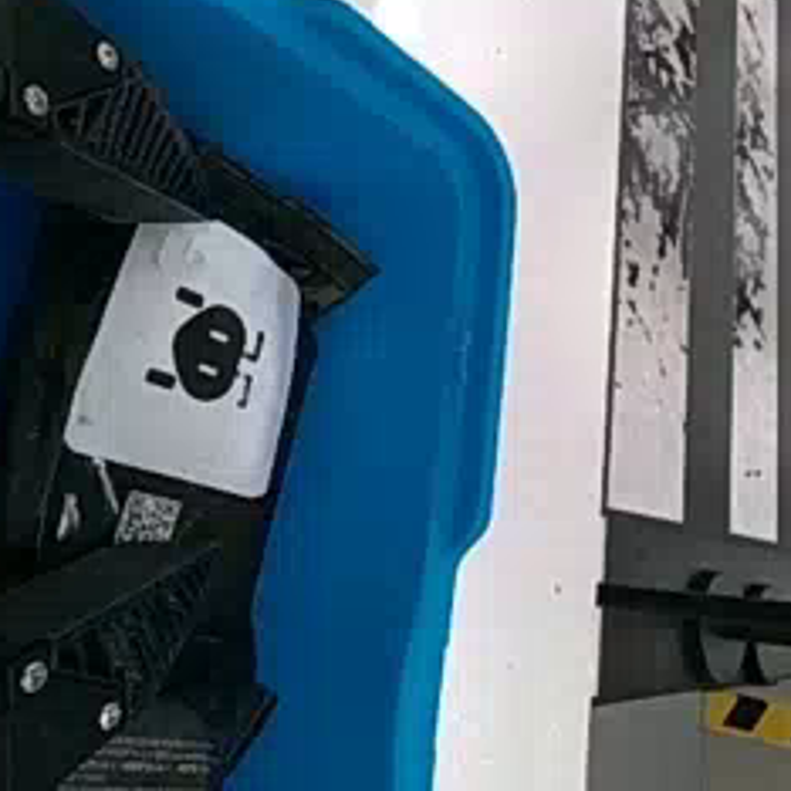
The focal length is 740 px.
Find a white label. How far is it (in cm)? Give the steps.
Position in the image: (180, 393)
Endpoints: (163, 476), (226, 227)
Size in the image = √((226 - 163)² + (476 - 227)²) = 257 px
Physical size ≈ 6.6 cm
Distance = focal length × physical size / size in the image = 740 × 6.6 / 257 = 19.0 cm
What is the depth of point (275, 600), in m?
0.210
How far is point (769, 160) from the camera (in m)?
2.844
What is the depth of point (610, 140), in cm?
41.1
